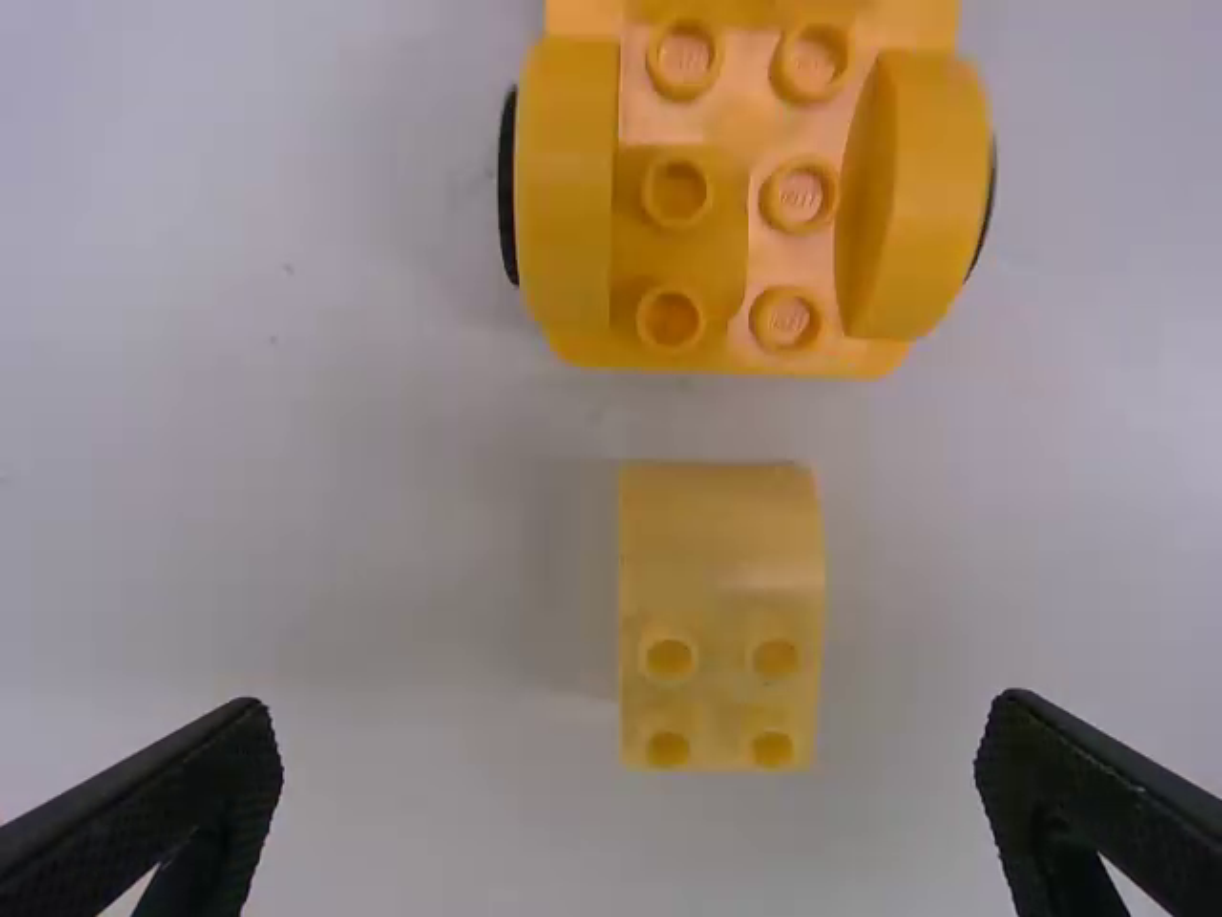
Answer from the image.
Measured across, the curved yellow block comes to 31 mm.
The span of the curved yellow block along its longest direction is 50 mm.
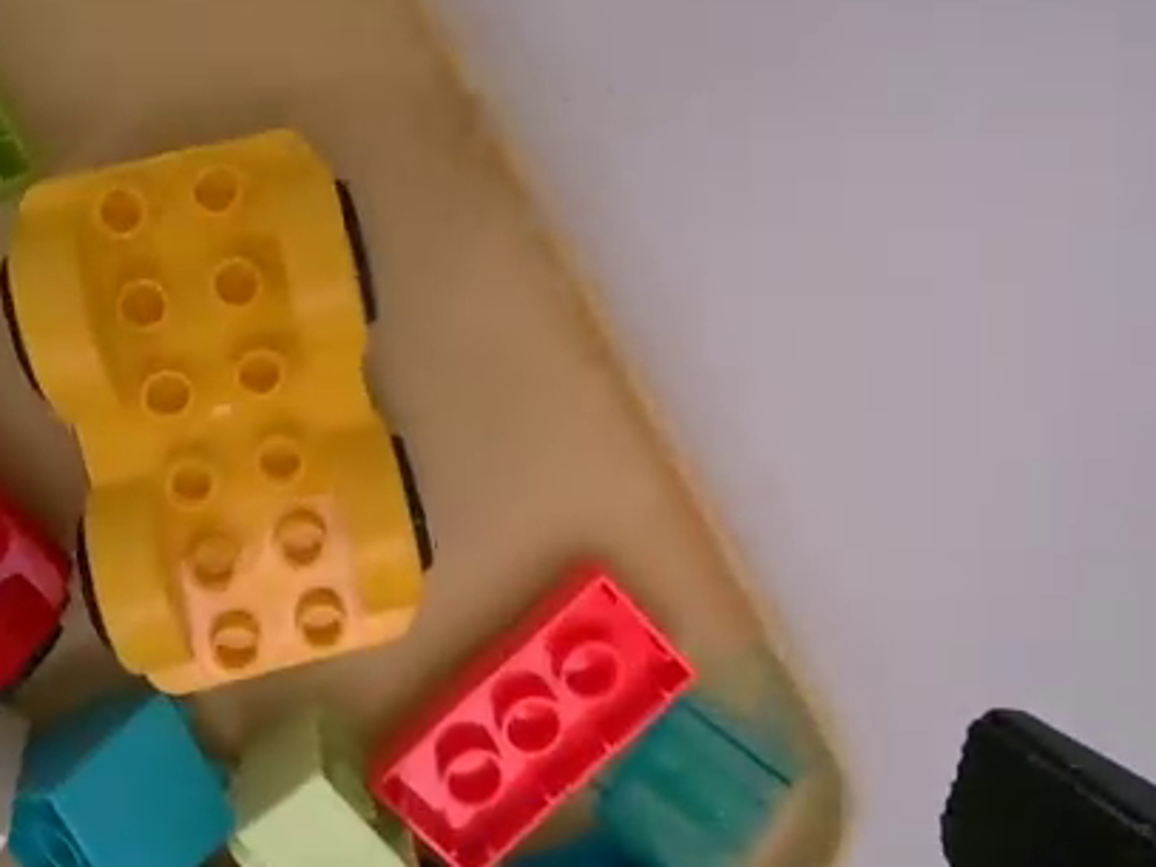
Measured across, the longer red block located at (532, 723) comes to 34 mm.
The span of the longer red block located at (532, 723) along its longest direction is 64 mm.
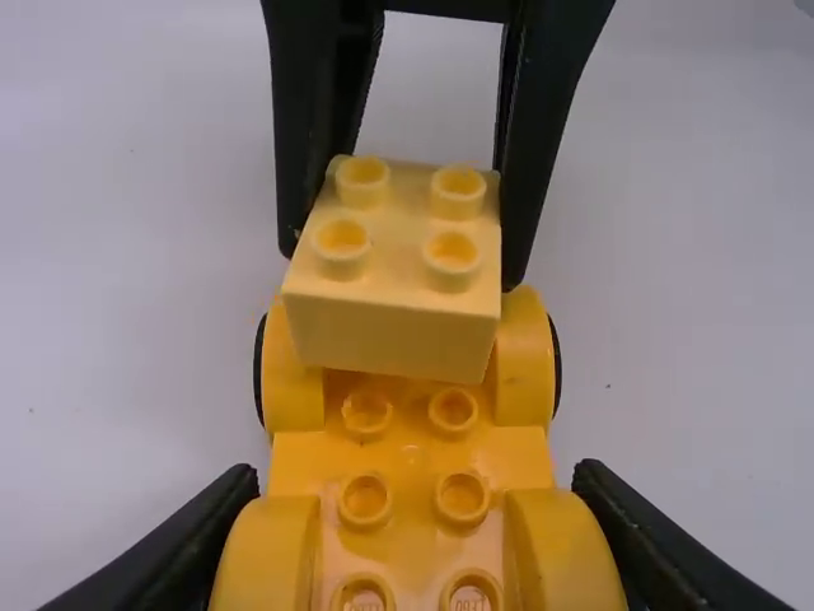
Measured across, the pale yellow two-by-two block comes to 33 mm.
